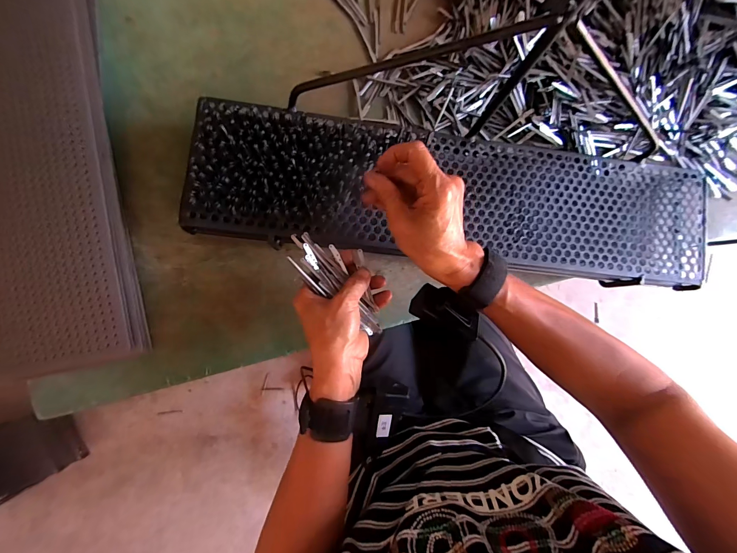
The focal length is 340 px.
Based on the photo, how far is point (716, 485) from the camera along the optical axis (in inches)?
8.40

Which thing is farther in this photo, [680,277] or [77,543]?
[77,543]

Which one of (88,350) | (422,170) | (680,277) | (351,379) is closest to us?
(422,170)

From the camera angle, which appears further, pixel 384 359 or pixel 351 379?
pixel 384 359

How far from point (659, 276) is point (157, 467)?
45.50 inches

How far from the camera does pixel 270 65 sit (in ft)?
1.439

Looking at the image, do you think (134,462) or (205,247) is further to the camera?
(134,462)

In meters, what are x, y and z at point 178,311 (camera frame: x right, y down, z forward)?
(-0.229, 0.042, 0.405)

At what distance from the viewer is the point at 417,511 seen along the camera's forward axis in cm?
26.8

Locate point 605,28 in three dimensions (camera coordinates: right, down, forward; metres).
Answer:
(0.293, -0.306, 0.416)

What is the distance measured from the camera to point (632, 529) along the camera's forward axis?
0.195 metres

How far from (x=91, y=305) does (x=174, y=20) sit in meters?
0.370

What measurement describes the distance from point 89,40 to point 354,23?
0.321 metres

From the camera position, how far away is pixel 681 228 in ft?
1.310

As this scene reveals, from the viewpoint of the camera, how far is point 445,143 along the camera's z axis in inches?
15.30

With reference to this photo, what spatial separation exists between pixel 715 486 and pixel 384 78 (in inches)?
19.73

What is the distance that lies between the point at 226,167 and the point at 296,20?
10.05 inches

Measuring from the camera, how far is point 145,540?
879 mm

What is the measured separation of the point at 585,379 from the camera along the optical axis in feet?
0.992

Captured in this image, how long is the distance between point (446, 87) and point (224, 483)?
40.88 inches

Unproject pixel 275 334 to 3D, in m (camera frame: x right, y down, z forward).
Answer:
(-0.113, 0.071, 0.409)

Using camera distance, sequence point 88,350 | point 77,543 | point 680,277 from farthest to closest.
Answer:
point 77,543 → point 680,277 → point 88,350

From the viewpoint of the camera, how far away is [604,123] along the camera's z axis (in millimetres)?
444
